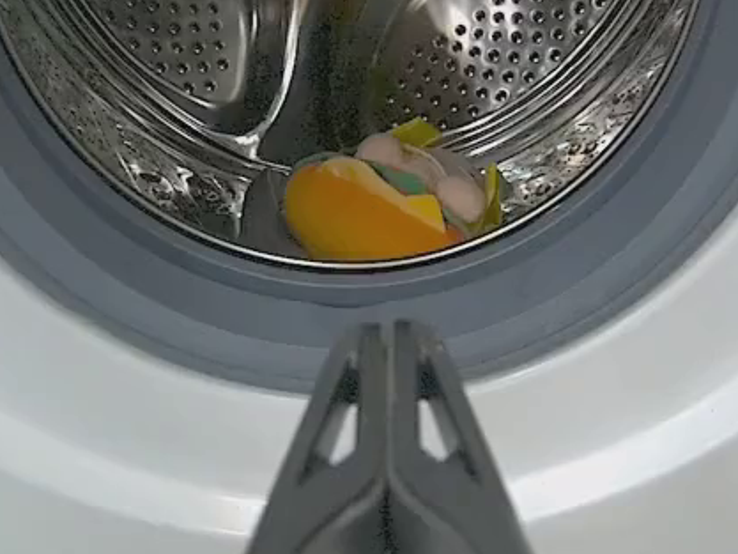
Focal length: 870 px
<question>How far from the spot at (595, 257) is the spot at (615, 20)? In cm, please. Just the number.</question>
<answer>34.1</answer>
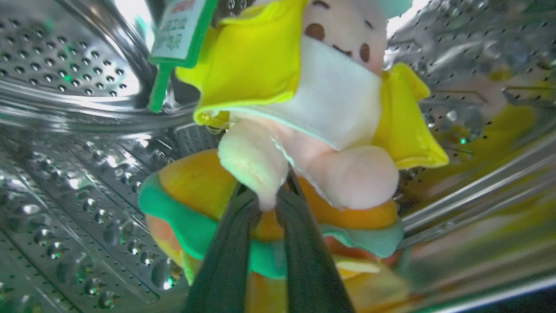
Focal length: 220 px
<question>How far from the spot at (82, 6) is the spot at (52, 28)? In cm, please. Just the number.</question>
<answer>4.0</answer>
